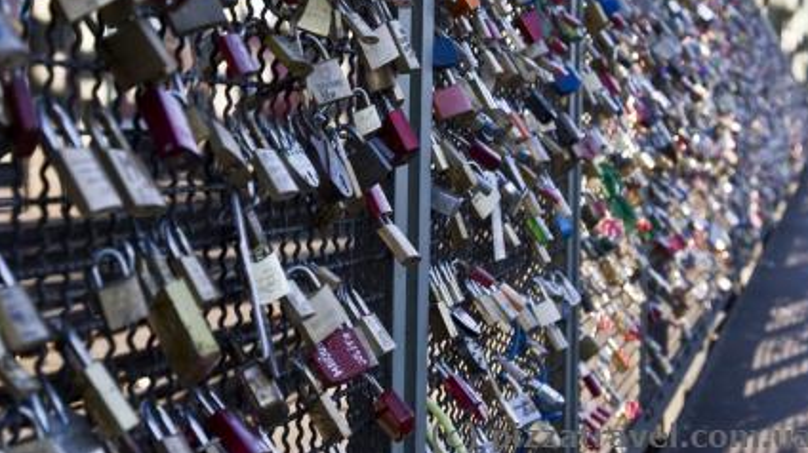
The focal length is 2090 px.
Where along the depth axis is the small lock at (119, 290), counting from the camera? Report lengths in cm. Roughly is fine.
The depth is 99 cm.
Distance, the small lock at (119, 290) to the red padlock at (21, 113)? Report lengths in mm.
It's about 115 mm.
